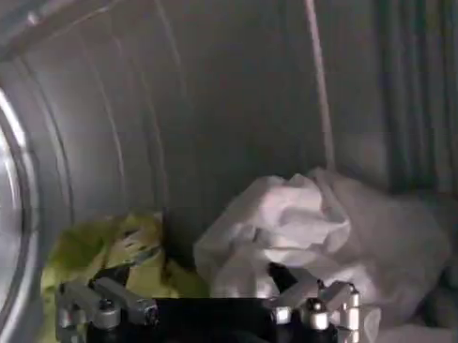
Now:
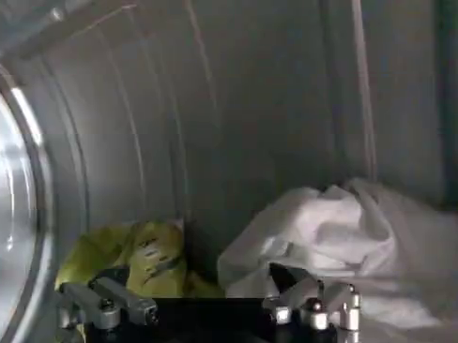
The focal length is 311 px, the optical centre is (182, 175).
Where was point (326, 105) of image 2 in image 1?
[289, 99]
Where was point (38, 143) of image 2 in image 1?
[22, 144]
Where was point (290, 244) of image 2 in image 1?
[258, 228]
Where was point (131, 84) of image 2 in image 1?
[110, 83]
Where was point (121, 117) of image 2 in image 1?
[101, 115]
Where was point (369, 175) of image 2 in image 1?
[327, 165]
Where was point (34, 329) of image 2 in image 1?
[22, 325]
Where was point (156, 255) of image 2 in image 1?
[135, 245]
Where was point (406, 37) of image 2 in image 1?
[356, 35]
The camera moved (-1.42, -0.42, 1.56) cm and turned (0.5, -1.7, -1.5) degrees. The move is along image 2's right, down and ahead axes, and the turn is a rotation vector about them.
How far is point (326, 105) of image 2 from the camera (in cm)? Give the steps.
In image 1: (289, 99)
Lens distortion: small
Corrected for the turn = (289, 99) rotated by (-0.5, 1.7, 1.5) degrees = (301, 104)
Shift in x = 301 − 326 = -25 px
Pixels from centre = 301 − 182 = 119 px
Depth = (focal length × move right − pixels from centre × move ahead) ÷ shift = (311 × (-1.42) − 119 × 1.56) ÷ (-25) = (-441.62 − 185.64) ÷ (-25) = -627.26 ÷ (-25) = 25.1 cm
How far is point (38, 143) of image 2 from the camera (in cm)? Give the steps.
In image 1: (22, 144)
Lens distortion: small
Corrected for the turn = (22, 144) rotated by (-0.5, 1.7, 1.5) degrees = (34, 143)
Shift in x = 34 − 38 = -4 px, too small to triangulate
Depth by eye ≈ 48.6 cm
